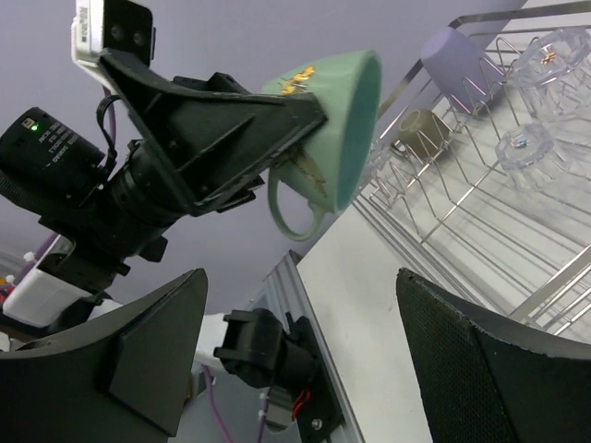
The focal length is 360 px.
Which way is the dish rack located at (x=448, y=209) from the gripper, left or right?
Right.
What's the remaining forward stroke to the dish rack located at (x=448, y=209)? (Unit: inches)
10.0 in.
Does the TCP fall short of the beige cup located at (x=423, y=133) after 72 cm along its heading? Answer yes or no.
No.
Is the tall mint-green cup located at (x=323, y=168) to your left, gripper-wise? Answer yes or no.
No.
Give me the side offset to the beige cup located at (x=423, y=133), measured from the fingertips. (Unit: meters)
Right by 0.176 m.
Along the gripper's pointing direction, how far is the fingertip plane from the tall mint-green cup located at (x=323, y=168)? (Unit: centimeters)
5.7 cm.
